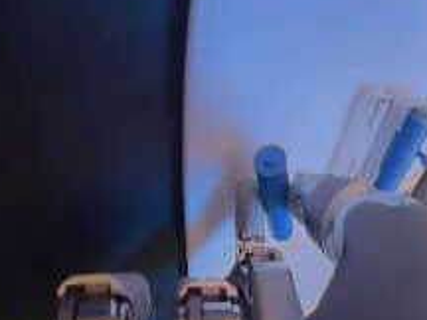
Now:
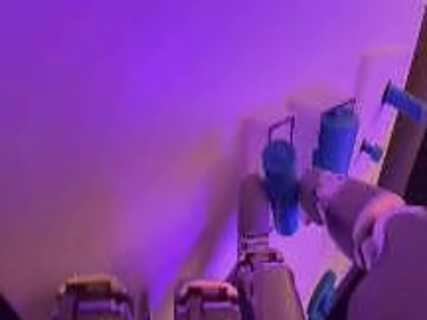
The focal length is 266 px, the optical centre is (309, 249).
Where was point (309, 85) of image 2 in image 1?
[401, 81]
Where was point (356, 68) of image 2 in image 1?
out of view
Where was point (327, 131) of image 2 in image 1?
[411, 119]
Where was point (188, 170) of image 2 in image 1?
[323, 99]
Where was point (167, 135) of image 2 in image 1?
[324, 66]
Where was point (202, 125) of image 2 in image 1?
[342, 72]
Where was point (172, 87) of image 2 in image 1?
[339, 36]
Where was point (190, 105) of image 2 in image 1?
[342, 54]
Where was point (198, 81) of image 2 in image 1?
[351, 41]
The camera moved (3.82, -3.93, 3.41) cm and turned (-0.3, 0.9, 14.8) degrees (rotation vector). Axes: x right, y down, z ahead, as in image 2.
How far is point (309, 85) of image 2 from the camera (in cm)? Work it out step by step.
In image 1: (401, 81)
Lens distortion: too large to triangulate
Depth: about 14.4 cm
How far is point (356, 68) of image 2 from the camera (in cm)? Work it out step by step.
In image 1: out of view, so can't triangulate
Depth: about 18.1 cm
